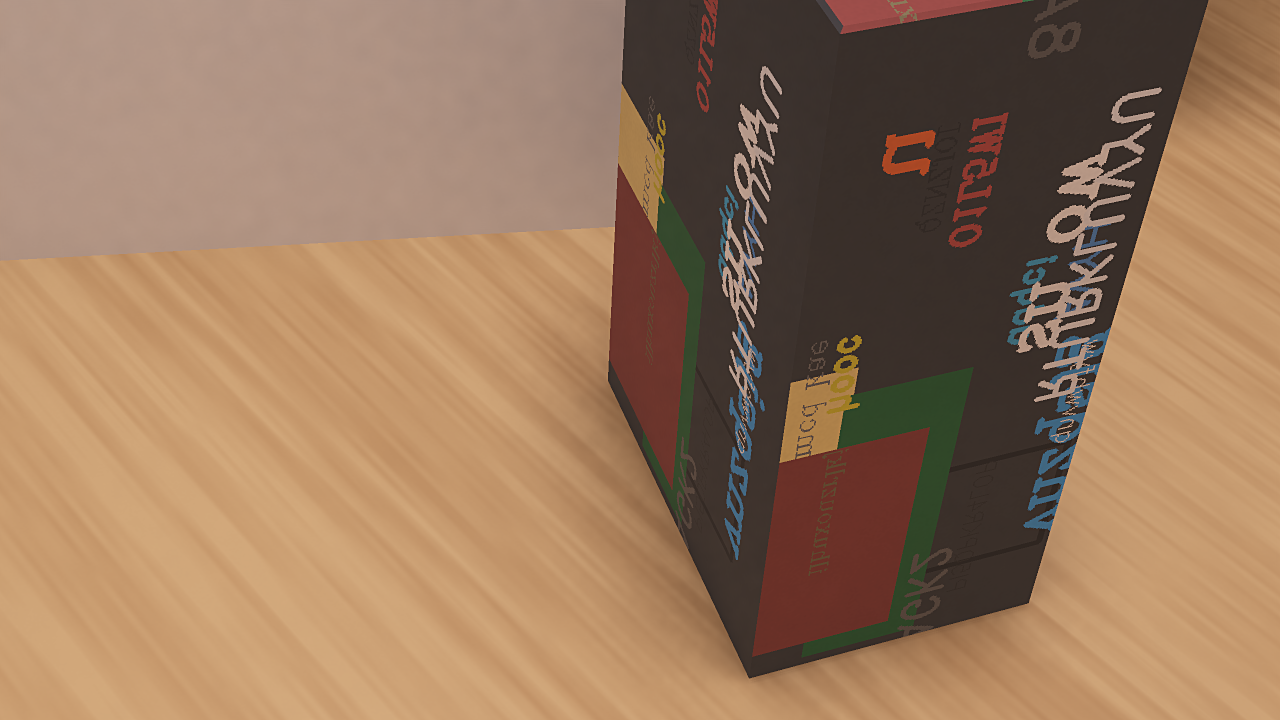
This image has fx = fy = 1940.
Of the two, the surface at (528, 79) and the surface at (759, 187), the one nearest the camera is the surface at (759, 187).
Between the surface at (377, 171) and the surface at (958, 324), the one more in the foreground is the surface at (958, 324).
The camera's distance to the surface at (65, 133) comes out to 0.461 m.
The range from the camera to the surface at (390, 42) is 0.455 m.
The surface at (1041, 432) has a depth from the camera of 0.379 m.
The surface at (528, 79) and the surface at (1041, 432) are 0.161 m apart.
